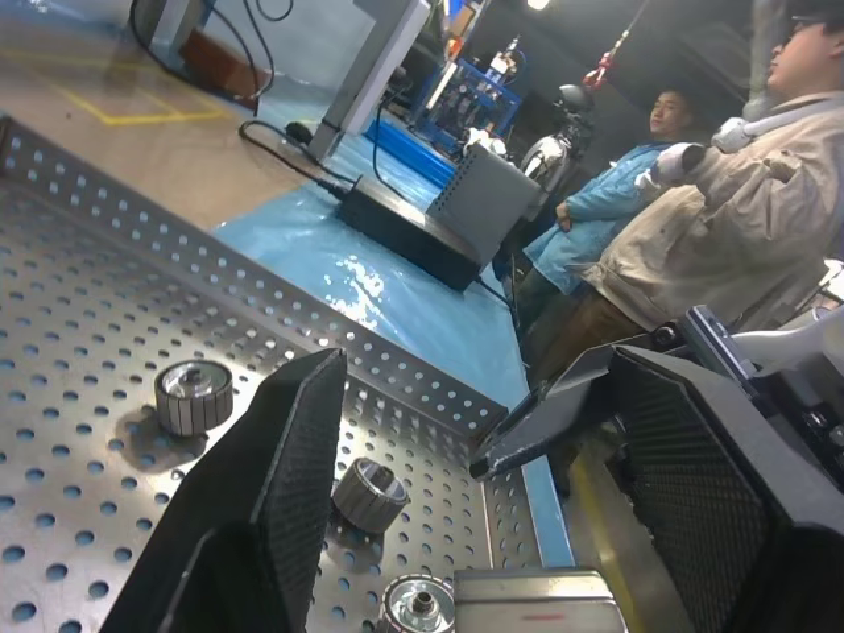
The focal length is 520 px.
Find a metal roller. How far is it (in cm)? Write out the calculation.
Pixel: (194, 398)
Edges: (191, 360), (198, 434)
Size in pixels = sqrt((198 - 191)^2 + (434 - 360)^2) = 74 px
True size ≈ 3.6 cm
Distance = focal length * true size / size in pixels = 520 * 3.6 / 74 = 25.3 cm
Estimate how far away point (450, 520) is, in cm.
30.8
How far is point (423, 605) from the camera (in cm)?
22.0
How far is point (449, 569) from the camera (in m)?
0.272
